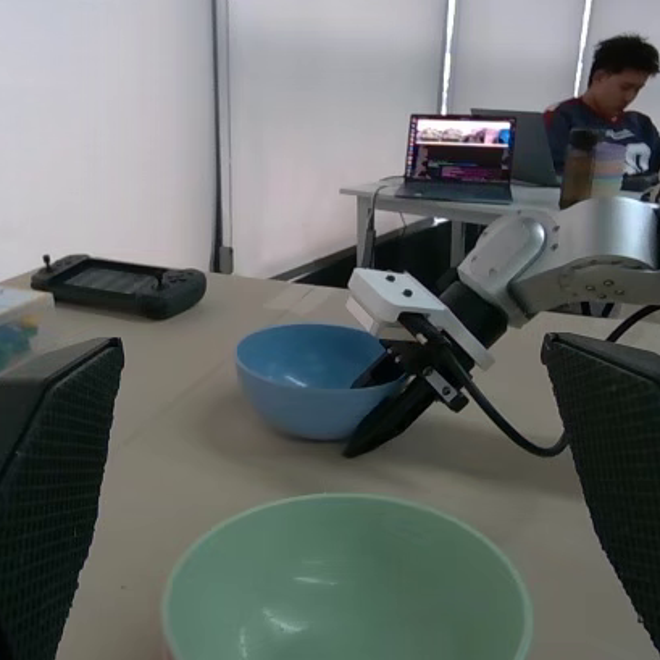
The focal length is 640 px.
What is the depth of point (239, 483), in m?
0.417
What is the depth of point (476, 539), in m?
0.278
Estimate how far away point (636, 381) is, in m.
0.077
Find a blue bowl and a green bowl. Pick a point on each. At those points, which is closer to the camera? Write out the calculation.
Blue bowl: pixel (296, 370), depth ≈ 54.5 cm
Green bowl: pixel (320, 589), depth ≈ 31.5 cm
Comparison: 31.5 < 54.5
Answer: green bowl
